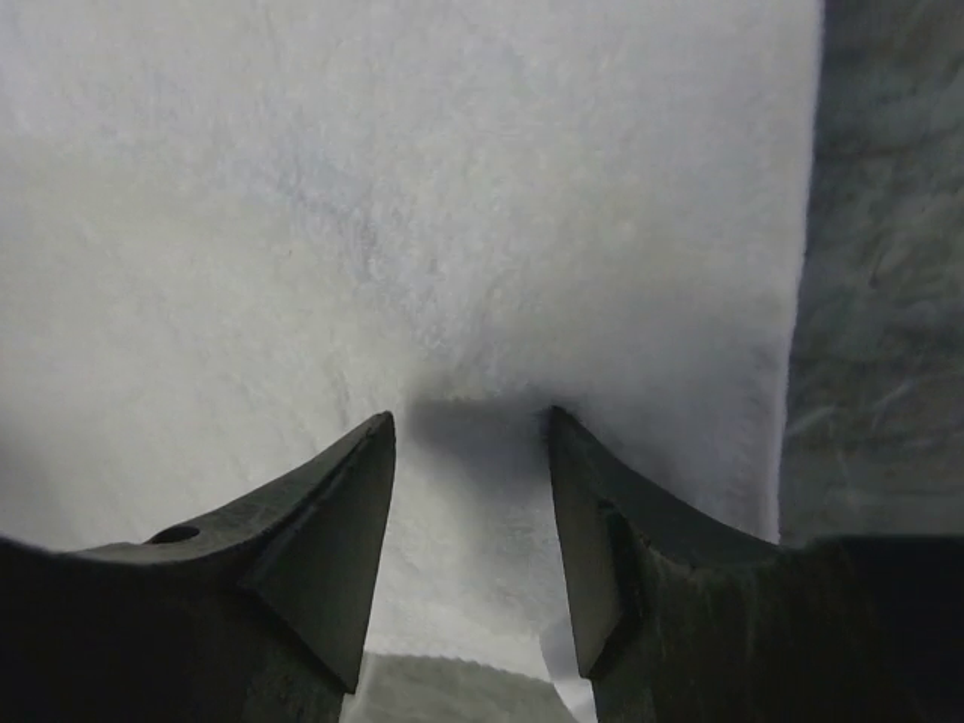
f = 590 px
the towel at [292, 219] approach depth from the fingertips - 4.7 cm
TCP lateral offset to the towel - Left 4.9 cm
